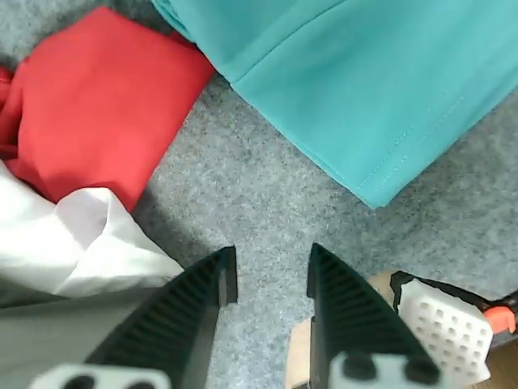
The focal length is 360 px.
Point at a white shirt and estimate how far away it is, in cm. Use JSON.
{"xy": [73, 235], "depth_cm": 14.6}
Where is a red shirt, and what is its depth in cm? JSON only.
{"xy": [89, 97], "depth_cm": 14.4}
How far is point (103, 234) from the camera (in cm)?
15.0
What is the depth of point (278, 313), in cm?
21.8
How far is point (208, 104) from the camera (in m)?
0.171
